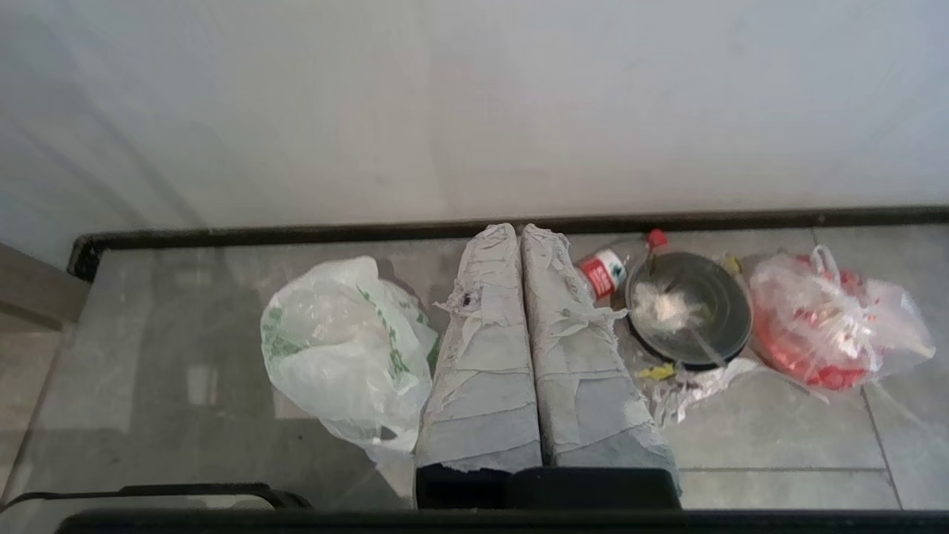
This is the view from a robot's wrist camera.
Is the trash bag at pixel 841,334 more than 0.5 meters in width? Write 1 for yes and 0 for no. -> 0
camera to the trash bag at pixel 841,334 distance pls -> 0.62 meters
